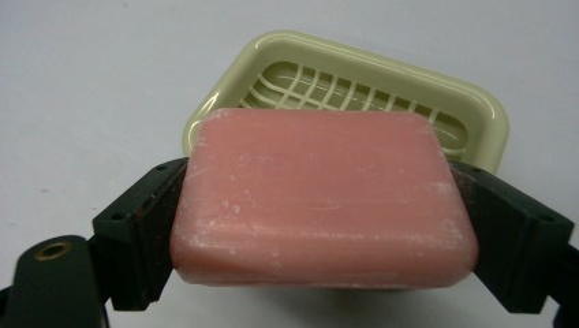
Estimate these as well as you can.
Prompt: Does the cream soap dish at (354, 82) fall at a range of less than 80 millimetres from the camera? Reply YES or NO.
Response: NO

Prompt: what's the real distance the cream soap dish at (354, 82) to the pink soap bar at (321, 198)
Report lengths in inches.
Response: 3.6 inches

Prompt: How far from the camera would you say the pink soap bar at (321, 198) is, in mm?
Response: 70 millimetres

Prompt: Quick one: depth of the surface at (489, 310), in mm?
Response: 116 millimetres

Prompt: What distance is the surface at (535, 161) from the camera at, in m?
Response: 0.137 metres

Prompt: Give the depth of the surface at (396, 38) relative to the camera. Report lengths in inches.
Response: 7.1 inches

